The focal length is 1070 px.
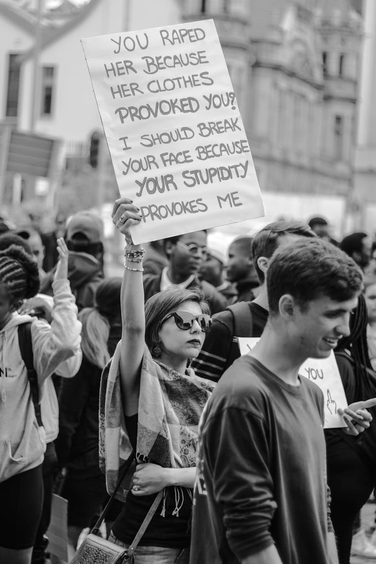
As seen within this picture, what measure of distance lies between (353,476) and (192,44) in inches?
80.2

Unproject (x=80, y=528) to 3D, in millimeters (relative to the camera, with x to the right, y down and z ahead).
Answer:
(-577, 1320, 5736)

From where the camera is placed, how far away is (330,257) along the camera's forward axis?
2.92 m

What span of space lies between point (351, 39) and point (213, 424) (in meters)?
74.6

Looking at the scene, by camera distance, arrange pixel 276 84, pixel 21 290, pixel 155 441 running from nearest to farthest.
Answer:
pixel 155 441, pixel 21 290, pixel 276 84

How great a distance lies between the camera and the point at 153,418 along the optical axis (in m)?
3.85

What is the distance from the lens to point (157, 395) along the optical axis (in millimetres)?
3877

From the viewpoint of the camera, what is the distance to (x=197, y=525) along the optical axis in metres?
3.11

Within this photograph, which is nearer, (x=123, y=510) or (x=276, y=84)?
(x=123, y=510)

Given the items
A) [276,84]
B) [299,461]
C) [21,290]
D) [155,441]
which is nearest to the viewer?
[299,461]

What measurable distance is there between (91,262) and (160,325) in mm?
2741

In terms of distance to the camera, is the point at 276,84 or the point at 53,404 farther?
the point at 276,84

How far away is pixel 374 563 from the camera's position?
6980 millimetres

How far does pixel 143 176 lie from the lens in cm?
414

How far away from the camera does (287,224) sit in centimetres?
454

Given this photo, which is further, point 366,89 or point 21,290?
point 366,89

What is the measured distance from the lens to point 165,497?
3908mm

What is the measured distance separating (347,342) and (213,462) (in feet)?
7.07

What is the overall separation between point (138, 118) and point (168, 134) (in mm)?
142

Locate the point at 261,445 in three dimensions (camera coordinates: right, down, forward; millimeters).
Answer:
(193, 429, 2820)

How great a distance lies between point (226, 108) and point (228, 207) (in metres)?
0.45

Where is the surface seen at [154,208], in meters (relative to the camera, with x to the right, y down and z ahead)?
(-0.13, -0.28, 4.11)

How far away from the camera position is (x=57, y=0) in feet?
256
